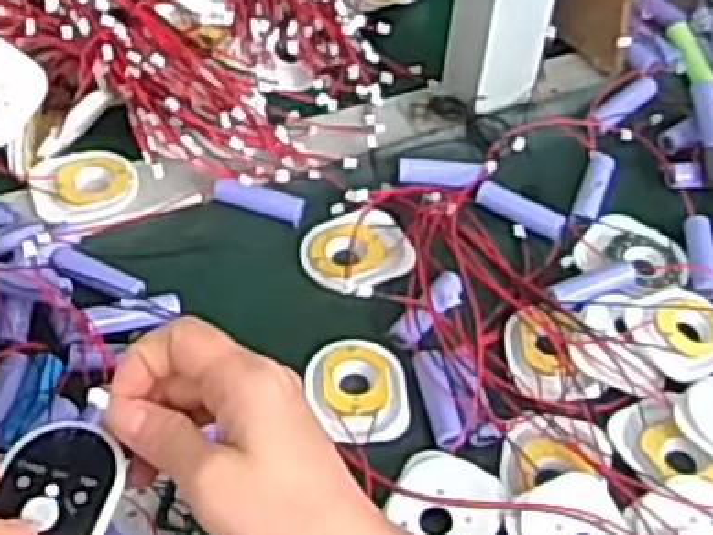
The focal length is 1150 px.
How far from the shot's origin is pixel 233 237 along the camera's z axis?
0.620 metres

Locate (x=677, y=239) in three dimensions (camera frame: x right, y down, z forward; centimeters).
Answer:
(17.3, -1.5, 63.3)

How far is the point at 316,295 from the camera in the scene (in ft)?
1.961

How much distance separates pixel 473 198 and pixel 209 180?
14.6 centimetres

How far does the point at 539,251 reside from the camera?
62.4cm

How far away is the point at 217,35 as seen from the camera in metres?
0.672

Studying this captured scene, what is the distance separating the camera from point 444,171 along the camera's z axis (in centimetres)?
64.1

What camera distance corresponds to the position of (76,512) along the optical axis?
41.2 cm

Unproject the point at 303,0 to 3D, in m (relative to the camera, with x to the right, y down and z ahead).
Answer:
(-0.031, -0.153, 0.667)

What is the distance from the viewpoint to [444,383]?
55.3cm

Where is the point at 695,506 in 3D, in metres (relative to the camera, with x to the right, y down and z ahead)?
(0.150, 0.107, 0.516)

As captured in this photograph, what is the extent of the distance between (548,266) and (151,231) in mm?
214

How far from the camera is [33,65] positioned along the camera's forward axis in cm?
60.9

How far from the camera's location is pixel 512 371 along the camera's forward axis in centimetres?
57.0
